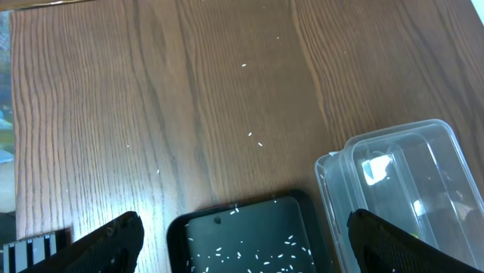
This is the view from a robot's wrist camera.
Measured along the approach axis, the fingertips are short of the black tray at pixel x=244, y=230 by 17.1 cm.
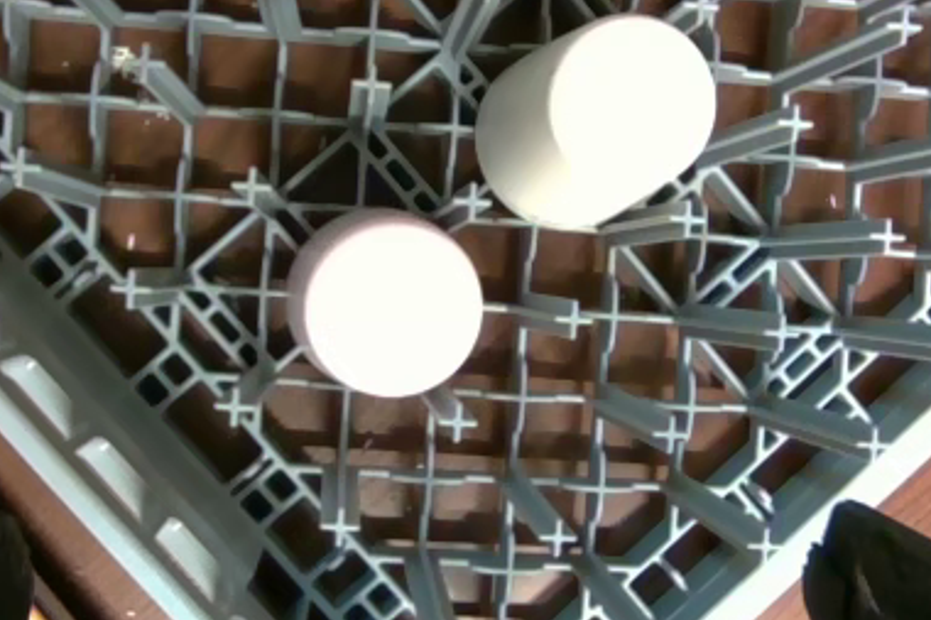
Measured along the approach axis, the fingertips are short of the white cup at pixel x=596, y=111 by 18.7 cm.
